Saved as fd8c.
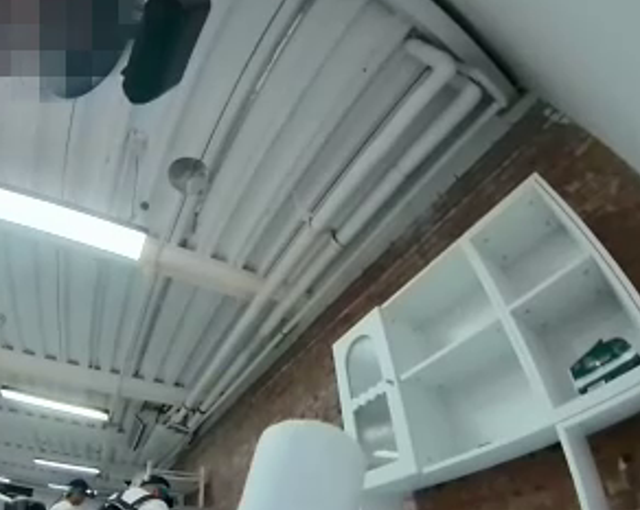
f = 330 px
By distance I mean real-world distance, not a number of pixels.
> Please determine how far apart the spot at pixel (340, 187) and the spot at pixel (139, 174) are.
Approximately 1.17 metres
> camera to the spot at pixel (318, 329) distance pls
Approximately 2.30 metres
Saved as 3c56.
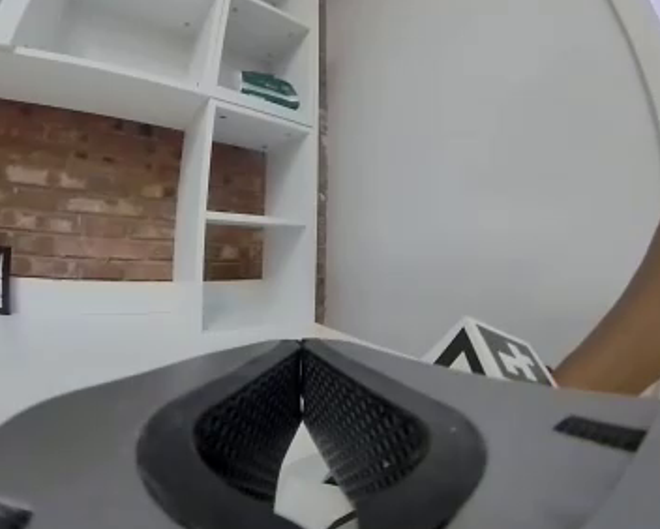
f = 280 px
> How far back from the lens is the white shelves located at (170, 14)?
Approximately 0.52 metres
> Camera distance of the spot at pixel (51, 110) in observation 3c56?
Approximately 0.47 metres
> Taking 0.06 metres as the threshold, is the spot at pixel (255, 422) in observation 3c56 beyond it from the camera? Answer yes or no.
Yes
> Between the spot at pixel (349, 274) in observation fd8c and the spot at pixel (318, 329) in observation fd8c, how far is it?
Approximately 0.46 metres
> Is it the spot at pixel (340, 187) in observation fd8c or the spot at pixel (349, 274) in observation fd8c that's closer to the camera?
The spot at pixel (340, 187) in observation fd8c
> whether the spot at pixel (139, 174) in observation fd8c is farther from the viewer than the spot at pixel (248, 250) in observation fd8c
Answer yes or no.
No
